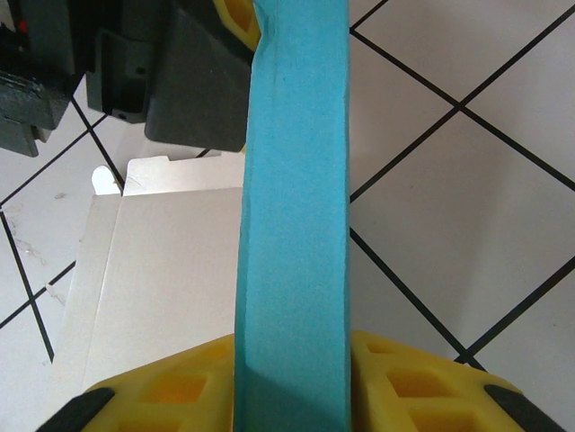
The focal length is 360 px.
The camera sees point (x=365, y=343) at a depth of 8 centimetres.
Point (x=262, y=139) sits 8 centimetres from the camera.
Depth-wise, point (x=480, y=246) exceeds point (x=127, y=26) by 9 centimetres.
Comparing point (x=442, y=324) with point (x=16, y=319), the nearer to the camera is point (x=442, y=324).
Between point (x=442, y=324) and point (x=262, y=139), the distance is 15 centimetres.
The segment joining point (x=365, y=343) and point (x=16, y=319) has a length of 27 centimetres.
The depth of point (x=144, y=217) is 25 centimetres.
